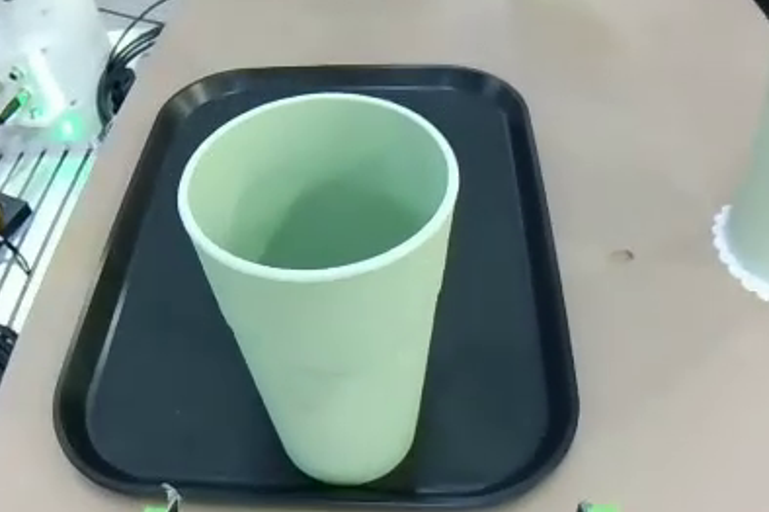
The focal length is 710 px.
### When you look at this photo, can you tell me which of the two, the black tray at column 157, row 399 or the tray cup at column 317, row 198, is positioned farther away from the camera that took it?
black tray

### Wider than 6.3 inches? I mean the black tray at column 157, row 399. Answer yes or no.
Yes

